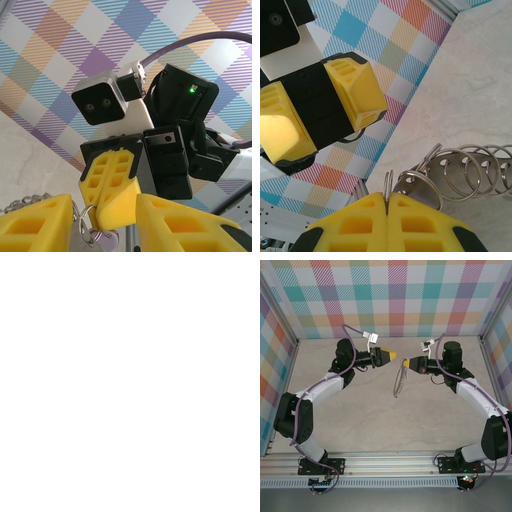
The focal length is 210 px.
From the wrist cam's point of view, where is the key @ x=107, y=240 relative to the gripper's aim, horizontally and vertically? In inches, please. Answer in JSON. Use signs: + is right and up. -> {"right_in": 0.1, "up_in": -2.5}
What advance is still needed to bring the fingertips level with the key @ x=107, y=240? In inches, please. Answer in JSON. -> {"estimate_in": 1.1}
